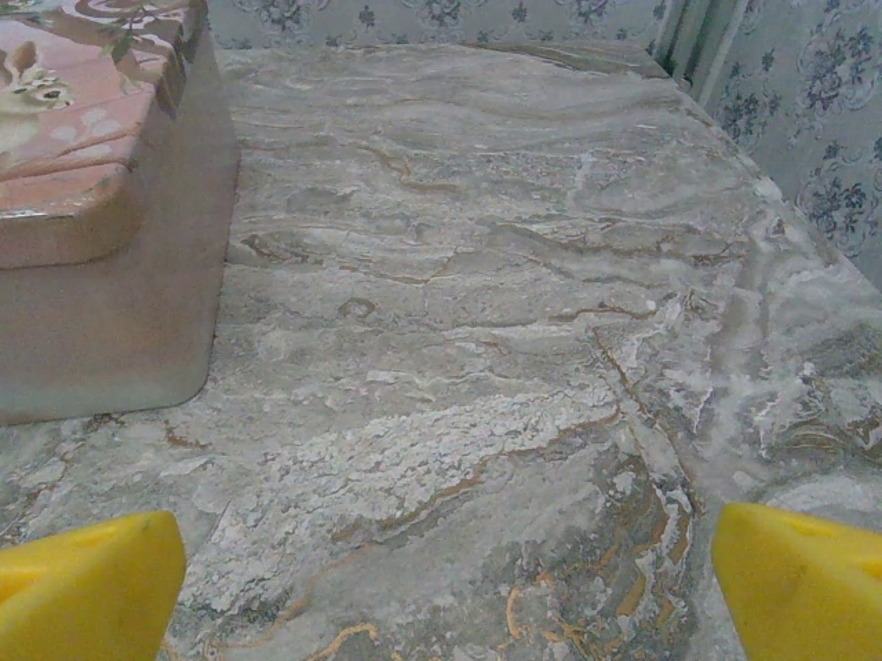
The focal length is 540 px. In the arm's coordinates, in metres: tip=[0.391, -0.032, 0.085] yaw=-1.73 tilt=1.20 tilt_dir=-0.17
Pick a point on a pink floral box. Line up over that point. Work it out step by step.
Pink floral box: pixel (117, 143)
Spot straight below the gripper: (440, 639)
Error right in the image ≈ -0.088 m
Error up in the image ≈ 0.097 m
Image right, in the arm's axes = (cos(yaw), sin(yaw)) = (cos(-1.73), sin(-1.73)) = (-0.159, -0.987)
Image up, in the arm's axes = (-sin(yaw), cos(yaw)) = (0.987, -0.159)
Move = error right × image right + error up × image up = -0.088 × (-0.159, -0.987) + 0.097 × (0.987, -0.159) = (0.110, 0.071) m
New position = tip + move = (0.391, -0.032) + (0.110, 0.071) = (0.501, 0.039) m
Distance to move = √(0.110² + 0.071²) = 0.131 m
Lined up before the move (within 0.02 m)? 0.131 ≥ 0.02, so no
